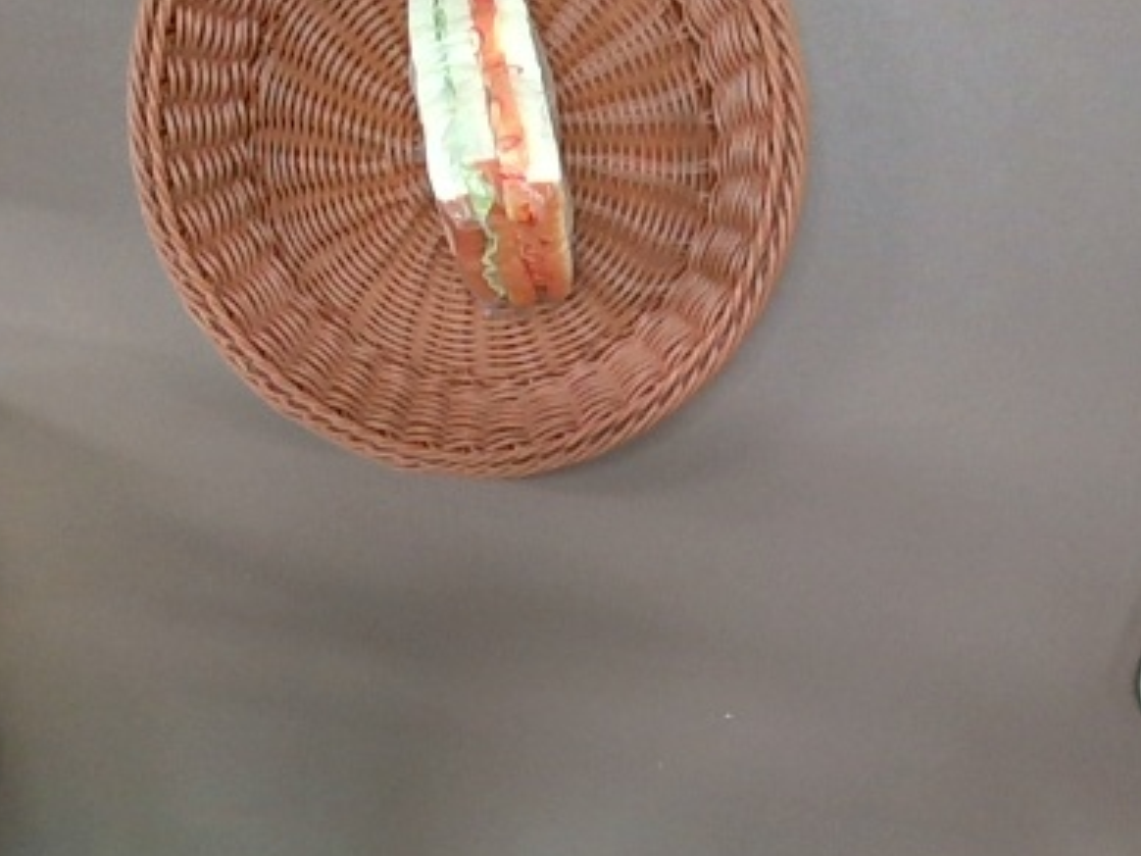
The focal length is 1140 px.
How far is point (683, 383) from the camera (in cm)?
52.3
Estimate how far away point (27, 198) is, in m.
0.564
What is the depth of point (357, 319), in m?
0.559
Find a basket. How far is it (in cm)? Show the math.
Pixel: (274, 133)
Opposite edges: (136, 166), (804, 166)
Size in the image = 804 − 136 = 668 px
True size ≈ 29.1 cm
Distance from the camera = focal length × true size / size in the image = 1140 × 29.1 / 668 = 49.7 cm
